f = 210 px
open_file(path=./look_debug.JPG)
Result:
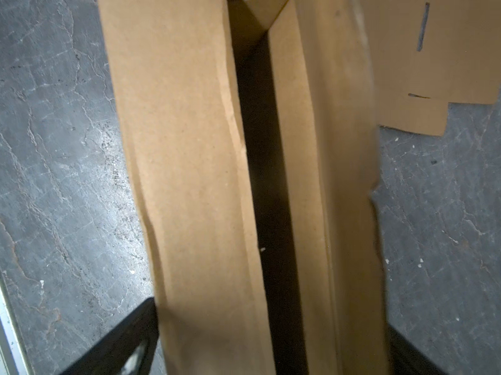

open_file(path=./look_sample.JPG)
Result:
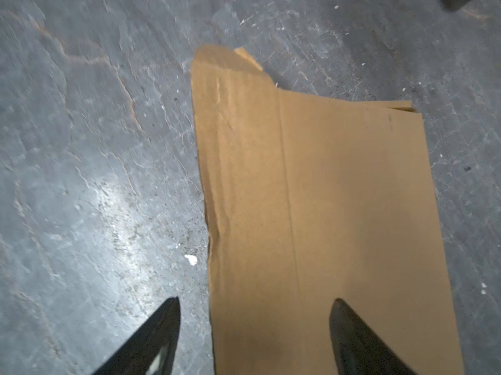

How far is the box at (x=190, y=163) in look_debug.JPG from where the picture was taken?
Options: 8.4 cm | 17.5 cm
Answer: 8.4 cm
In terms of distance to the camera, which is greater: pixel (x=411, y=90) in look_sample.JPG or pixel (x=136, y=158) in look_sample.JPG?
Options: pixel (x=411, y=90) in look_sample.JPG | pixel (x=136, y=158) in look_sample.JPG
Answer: pixel (x=411, y=90) in look_sample.JPG
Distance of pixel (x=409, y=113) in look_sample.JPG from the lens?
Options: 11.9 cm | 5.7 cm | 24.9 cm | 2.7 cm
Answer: 24.9 cm
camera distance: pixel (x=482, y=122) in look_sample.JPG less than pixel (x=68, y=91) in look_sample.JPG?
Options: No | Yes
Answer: No
